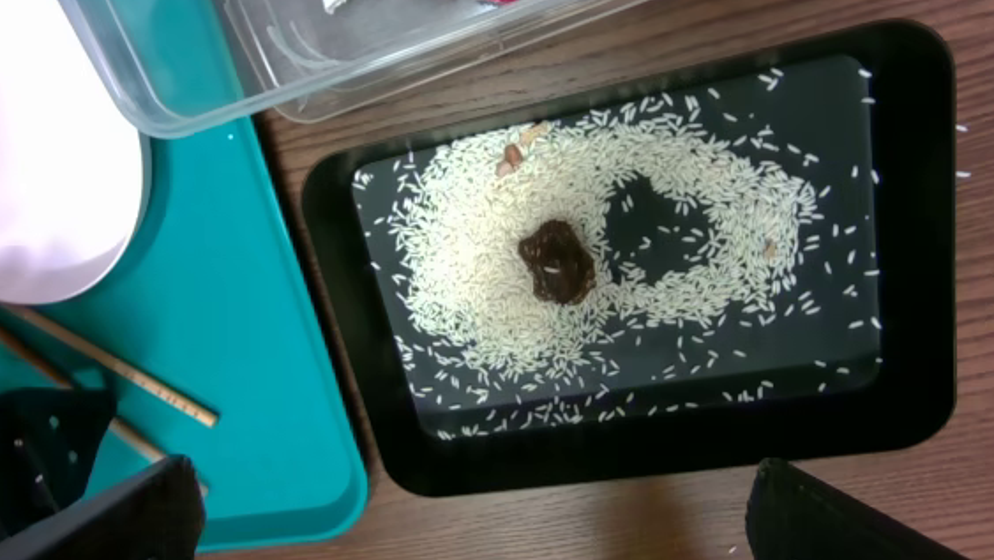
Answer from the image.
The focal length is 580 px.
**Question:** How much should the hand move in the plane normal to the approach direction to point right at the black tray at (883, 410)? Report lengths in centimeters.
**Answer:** It's 20.6 centimeters to the right and 10.8 centimeters down.

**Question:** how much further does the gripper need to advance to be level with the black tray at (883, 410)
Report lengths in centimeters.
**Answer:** Around 16.2 centimeters forward.

